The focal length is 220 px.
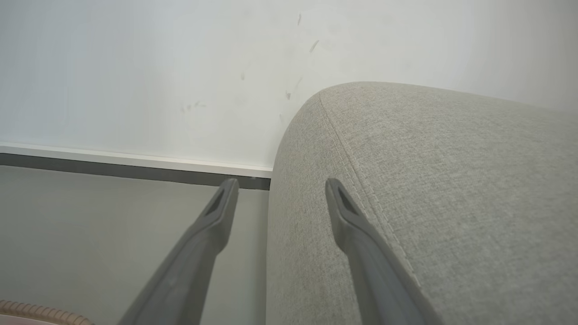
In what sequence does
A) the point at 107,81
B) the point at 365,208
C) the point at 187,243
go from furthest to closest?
the point at 107,81 > the point at 365,208 > the point at 187,243

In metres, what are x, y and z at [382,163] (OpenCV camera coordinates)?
(0.056, -0.011, 0.132)

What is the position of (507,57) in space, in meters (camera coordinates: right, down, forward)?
(0.392, -0.224, 0.373)

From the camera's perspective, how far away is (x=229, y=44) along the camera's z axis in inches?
13.96

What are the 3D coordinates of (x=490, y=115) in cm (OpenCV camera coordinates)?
(16.1, -5.3, 17.1)

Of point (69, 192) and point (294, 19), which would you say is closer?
point (294, 19)

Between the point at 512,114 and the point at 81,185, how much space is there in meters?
0.709

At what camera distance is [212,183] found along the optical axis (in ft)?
1.706

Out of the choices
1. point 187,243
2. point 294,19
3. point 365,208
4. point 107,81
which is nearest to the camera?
point 187,243

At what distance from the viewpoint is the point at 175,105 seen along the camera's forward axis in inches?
16.24

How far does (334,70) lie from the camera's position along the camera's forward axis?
0.384m

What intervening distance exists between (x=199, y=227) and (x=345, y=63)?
39.1 centimetres

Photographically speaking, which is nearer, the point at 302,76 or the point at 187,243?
the point at 187,243

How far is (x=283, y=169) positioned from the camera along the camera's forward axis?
0.239 m

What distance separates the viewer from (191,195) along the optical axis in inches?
19.59

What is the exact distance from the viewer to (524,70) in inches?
15.22

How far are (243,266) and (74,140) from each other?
1.466 ft

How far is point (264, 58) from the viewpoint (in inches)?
14.56

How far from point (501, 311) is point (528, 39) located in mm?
538

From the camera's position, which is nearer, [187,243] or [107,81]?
[187,243]

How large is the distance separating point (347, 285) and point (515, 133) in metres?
0.159

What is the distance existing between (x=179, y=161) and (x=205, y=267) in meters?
0.461

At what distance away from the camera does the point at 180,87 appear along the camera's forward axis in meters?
0.393
